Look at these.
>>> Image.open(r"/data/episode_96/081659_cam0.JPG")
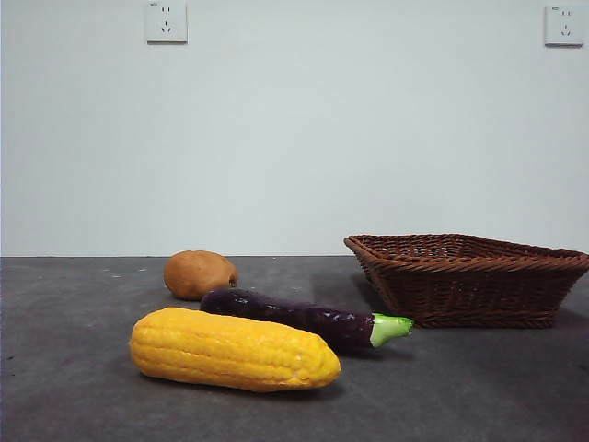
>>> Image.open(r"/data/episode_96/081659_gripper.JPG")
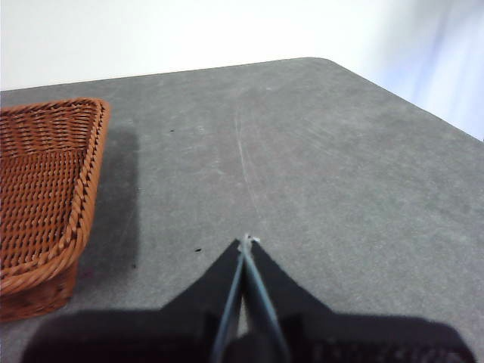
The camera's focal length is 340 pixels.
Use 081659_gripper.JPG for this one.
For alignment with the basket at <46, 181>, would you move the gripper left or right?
Left.

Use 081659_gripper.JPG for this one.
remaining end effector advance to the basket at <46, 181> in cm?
Approximately 22.2 centimeters.

